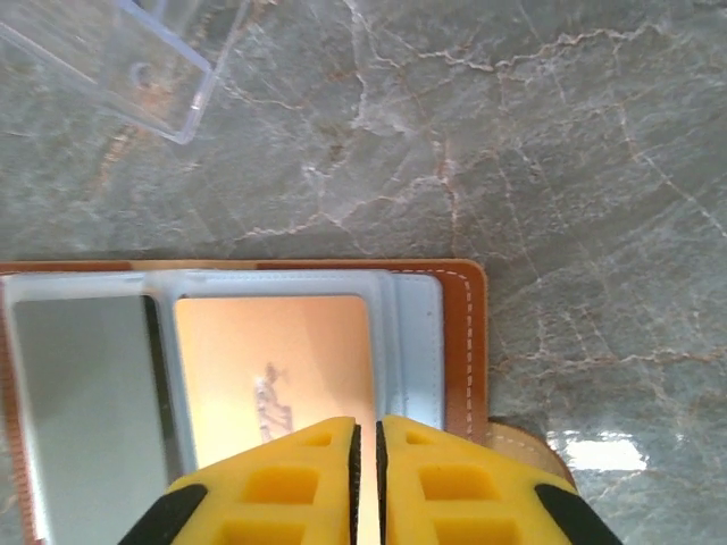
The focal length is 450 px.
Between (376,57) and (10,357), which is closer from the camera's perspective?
(376,57)

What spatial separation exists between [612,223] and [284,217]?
78 millimetres

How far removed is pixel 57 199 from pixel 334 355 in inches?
4.10

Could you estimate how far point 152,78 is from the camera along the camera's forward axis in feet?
0.401

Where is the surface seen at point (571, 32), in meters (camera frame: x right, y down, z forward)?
(0.043, -0.050, 0.092)

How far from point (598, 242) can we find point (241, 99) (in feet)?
0.309

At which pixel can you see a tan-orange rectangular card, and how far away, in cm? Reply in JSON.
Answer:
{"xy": [273, 358], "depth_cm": 11.3}

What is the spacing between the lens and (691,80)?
88mm

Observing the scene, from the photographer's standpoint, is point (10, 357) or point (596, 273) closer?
point (596, 273)

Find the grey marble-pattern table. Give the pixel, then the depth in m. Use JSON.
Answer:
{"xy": [545, 136], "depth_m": 0.097}

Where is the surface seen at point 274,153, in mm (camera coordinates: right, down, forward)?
(-24, -30, 116)

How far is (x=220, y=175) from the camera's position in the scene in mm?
121

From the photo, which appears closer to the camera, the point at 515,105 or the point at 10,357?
the point at 515,105

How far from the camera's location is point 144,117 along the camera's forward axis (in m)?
0.125

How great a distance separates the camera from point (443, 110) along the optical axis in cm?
10.2

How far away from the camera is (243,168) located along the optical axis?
0.119m

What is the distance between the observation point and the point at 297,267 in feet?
0.390

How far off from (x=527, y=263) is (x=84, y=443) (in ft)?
0.475

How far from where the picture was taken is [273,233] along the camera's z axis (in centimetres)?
11.9
